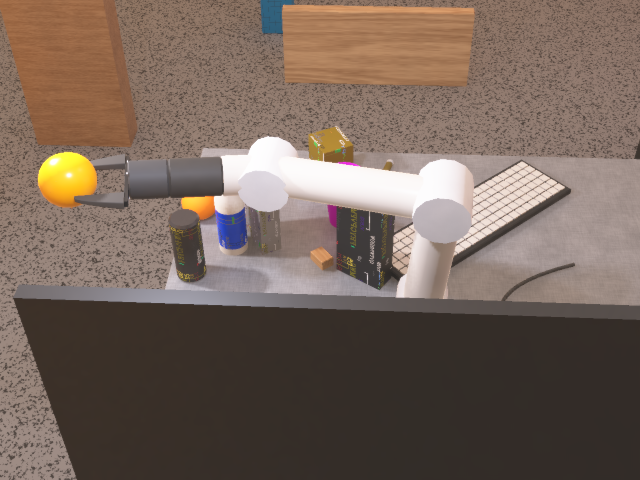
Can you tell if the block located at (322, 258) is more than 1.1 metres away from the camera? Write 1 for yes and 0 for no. 1
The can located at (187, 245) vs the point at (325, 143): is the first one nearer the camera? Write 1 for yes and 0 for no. 1
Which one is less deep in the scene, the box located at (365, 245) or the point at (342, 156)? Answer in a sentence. Between the point at (342, 156) and the box located at (365, 245), the nearer to the camera turns out to be the box located at (365, 245).
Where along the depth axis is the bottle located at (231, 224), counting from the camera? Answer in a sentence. From where the picture was taken, the bottle located at (231, 224) is about 1.57 metres away.
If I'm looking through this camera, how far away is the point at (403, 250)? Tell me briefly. The scene depth at the point at (403, 250) is 1.60 metres.
